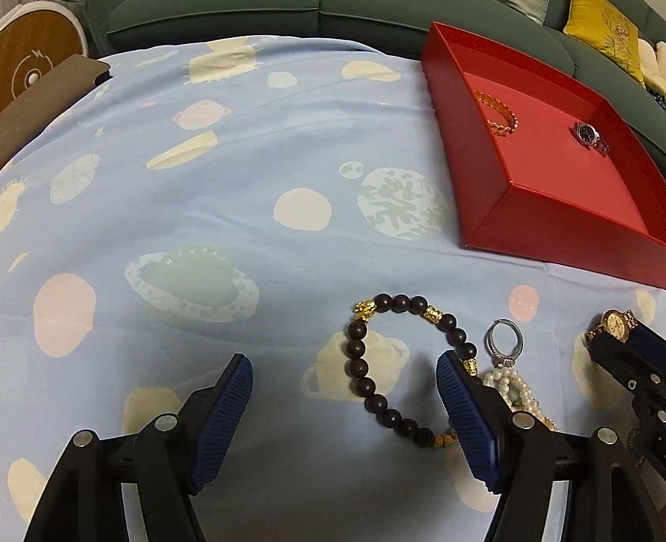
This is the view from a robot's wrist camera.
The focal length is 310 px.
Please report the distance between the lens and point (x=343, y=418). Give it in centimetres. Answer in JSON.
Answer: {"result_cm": 11.2}
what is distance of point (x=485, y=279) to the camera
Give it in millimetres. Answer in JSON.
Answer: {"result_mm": 147}
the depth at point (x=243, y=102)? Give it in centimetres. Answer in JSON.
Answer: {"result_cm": 20.1}
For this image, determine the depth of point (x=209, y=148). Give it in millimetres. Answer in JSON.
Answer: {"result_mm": 170}
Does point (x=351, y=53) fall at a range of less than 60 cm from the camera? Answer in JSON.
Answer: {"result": true}
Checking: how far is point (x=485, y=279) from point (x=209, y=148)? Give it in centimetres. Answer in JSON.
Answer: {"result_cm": 17.2}
